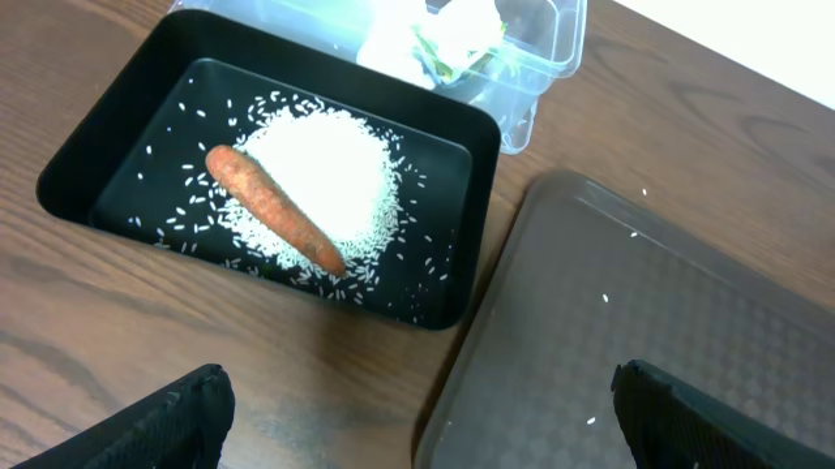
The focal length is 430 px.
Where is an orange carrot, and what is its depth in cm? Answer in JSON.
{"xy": [275, 210], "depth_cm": 29.4}
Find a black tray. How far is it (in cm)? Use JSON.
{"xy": [98, 156], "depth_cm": 28.4}
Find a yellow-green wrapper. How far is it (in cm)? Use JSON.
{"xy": [457, 46], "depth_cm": 32.6}
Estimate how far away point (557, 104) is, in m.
0.429
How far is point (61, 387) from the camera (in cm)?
24.6
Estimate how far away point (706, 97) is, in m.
0.487
